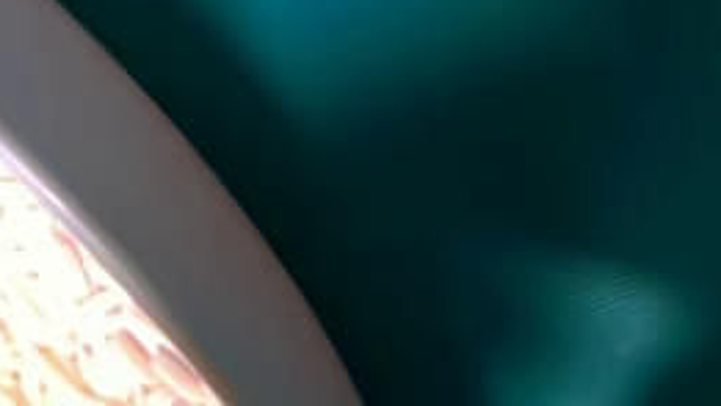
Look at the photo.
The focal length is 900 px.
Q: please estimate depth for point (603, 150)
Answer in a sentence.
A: It's 6.3 centimeters away.
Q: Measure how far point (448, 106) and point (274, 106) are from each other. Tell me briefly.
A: Roughly 1.4 centimeters in a straight line.
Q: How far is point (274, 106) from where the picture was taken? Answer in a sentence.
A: That's 7.0 centimeters.
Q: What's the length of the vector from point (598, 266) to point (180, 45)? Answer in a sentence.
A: I get 3.6 centimeters.
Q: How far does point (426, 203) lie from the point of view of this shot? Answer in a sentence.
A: I'd estimate 7.1 centimeters.
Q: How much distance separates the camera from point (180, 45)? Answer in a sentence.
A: Its depth is about 7.0 centimeters.
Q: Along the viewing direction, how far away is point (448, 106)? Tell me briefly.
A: Approximately 6.6 centimeters.
